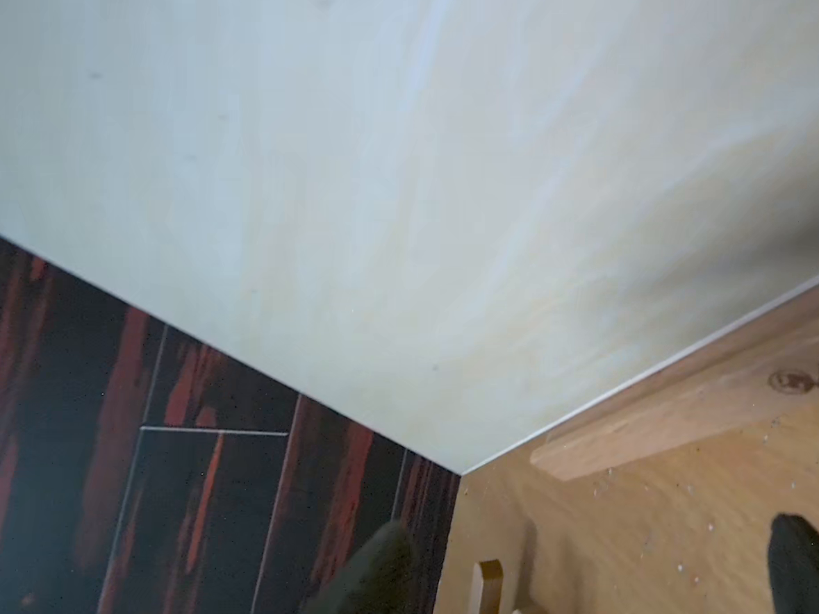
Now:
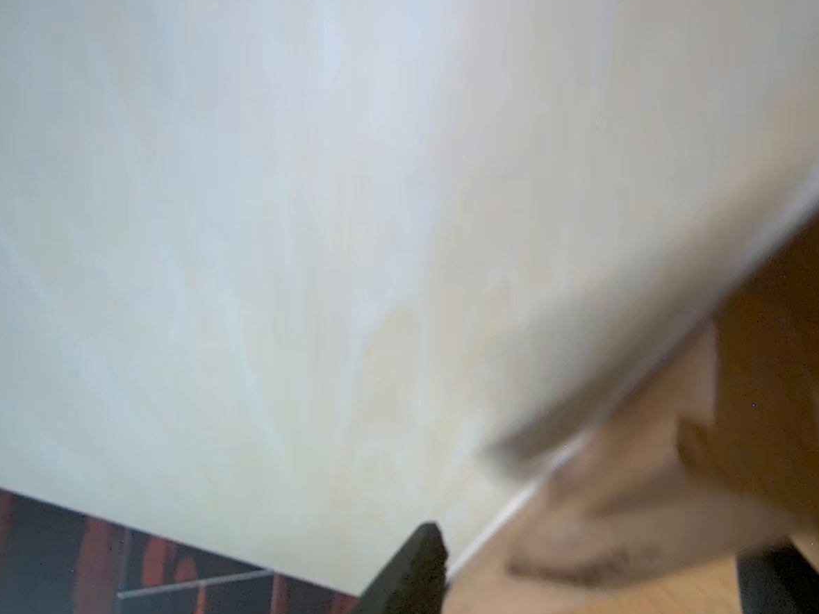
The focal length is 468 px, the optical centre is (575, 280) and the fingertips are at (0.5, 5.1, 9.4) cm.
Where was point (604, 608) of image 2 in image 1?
[685, 472]
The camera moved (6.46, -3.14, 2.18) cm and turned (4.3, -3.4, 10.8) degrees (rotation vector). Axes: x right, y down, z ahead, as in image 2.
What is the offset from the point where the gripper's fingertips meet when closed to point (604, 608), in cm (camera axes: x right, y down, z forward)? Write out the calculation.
Match in image 1: (685, 472)
Lens distortion: small
Without the rotation = (685, 472) rotated by (-4.3, 3.4, -10.8) degrees = (758, 490)
Shift in x = 758 − 604 = 154 px
Pixels from centre = 758 − 575 = 183 px
Depth = (focal length × move right − pixels from centre × move ahead) ÷ shift = (468 × 6.46 − 183 × 2.18) ÷ 154 = (3023.28 − 398.94) ÷ 154 = 2624.34 ÷ 154 = 17.0 cm
Right of the camera ≈ 1.0 cm
Down from the camera ≈ 11.1 cm
Offset = (right, down, depth) − fingertips = (1.0, 11.1, 17.0) − (0.5, 5.1, 9.4) = (0.5, 6.0, 7.6) cm
If I closed now, would that point be between the fingertips? no
